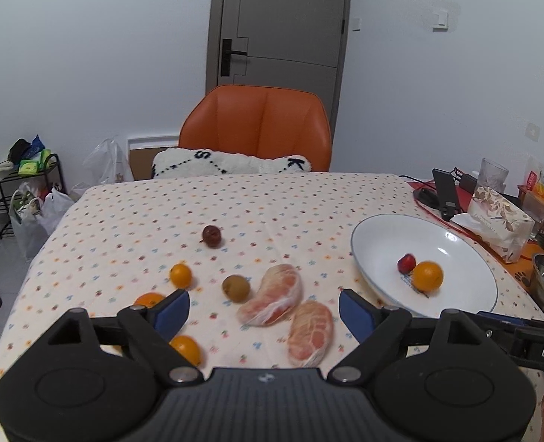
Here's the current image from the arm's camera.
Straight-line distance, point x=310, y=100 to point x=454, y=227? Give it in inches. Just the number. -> 21.9
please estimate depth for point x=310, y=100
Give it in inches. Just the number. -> 30.7
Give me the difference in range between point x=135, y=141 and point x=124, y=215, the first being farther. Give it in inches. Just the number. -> 44.2
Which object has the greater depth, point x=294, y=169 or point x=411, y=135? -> point x=411, y=135
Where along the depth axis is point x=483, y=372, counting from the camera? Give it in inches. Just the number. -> 1.9
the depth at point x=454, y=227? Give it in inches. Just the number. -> 17.0
